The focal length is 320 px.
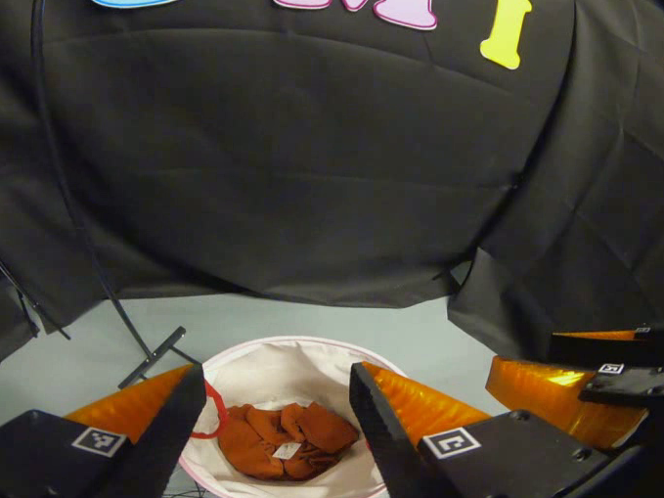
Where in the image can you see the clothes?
(285, 441)

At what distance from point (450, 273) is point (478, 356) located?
0.391m

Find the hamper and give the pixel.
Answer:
(280,362)

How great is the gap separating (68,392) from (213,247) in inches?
31.73

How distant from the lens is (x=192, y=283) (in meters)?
0.956

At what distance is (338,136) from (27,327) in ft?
4.384

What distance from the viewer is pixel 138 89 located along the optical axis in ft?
1.450

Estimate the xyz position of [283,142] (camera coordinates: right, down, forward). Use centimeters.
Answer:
(-9.6, -25.0, 60.7)

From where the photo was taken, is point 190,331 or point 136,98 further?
point 190,331

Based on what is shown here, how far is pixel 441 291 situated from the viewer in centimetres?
114.1

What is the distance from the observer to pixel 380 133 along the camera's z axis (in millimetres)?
645

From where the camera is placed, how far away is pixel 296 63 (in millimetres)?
482

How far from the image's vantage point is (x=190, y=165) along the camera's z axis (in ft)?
1.959

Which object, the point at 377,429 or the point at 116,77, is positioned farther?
the point at 116,77

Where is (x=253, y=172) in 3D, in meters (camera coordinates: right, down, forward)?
(-0.168, -0.189, 0.646)

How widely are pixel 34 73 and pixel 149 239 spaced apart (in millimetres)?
584

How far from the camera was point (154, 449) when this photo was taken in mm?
69

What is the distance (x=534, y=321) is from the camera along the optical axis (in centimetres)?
97.6

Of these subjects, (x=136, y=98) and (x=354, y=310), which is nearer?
(x=136, y=98)
